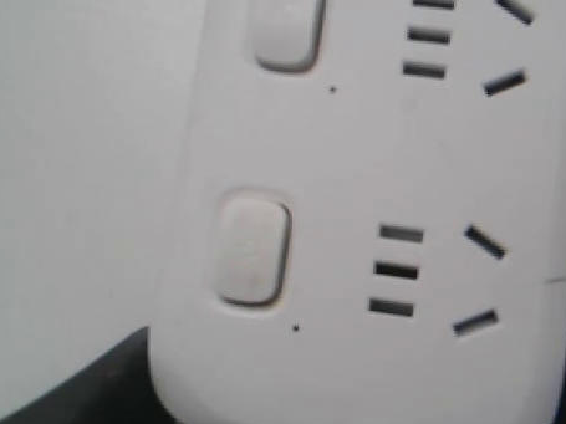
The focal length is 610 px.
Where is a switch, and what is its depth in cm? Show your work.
Pixel: (285, 25)
Edges: (252, 13), (321, 23)
Size in pixels = √((321 − 252)² + (23 − 13)²) = 70 px
True size ≈ 1.2 cm
Depth = focal length × true size ÷ size in pixels = 610 × 1.2 ÷ 70 = 10.5 cm
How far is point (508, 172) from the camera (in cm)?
10.1
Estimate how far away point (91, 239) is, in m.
0.133
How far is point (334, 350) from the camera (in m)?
0.097
